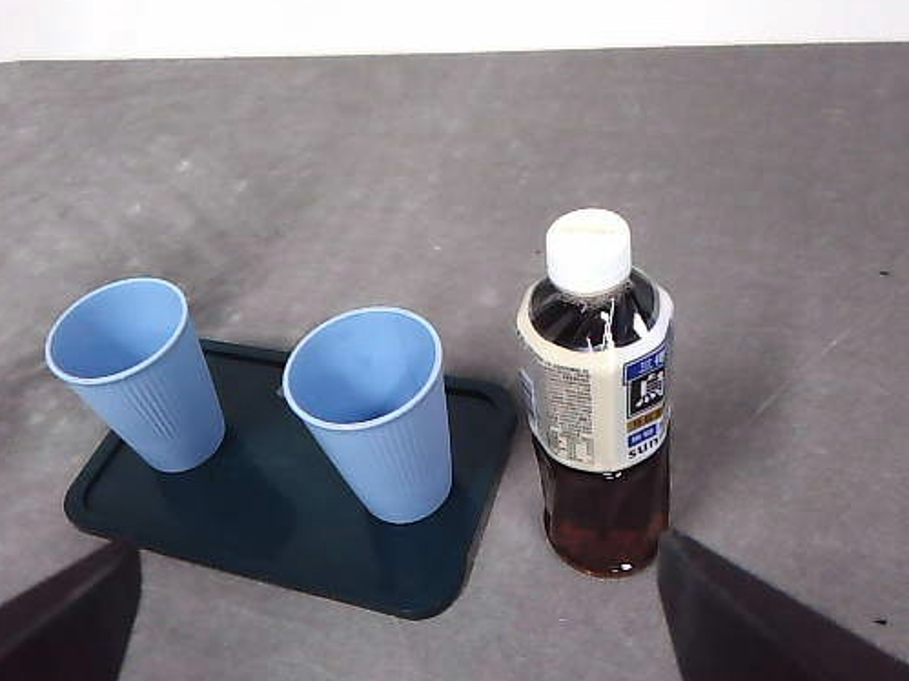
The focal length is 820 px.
(1) Looking at this wrist camera image, in which direction, left or right, would the bottle located at (596, 319) have to be shifted to sit in line with the gripper?
Solution: Left.
(2) To keep away from the tray located at (265, 512), should the gripper head left or head right?
Solution: Right.
(3) Which way does the bottle located at (596, 319) have to go in the picture to reach the tray located at (265, 512)? Up or down?
Solution: Down.
(4) Does the bottle located at (596, 319) lie farther from the camera than the tray located at (265, 512), or closer to it?
Solution: Closer.
